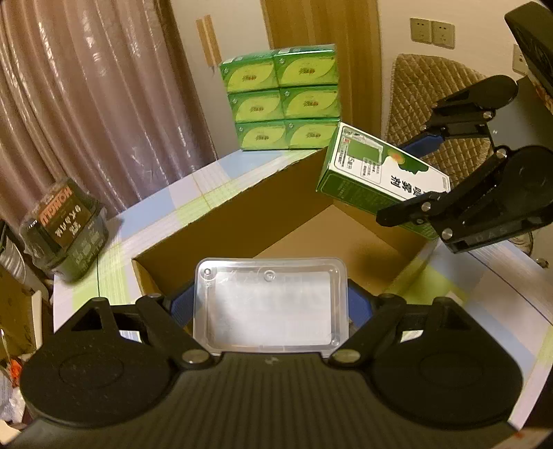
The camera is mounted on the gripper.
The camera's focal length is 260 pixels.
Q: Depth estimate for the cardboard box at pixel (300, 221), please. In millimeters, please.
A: 435
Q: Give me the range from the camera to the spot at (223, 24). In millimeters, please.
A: 663
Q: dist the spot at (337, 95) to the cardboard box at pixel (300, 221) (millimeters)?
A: 301
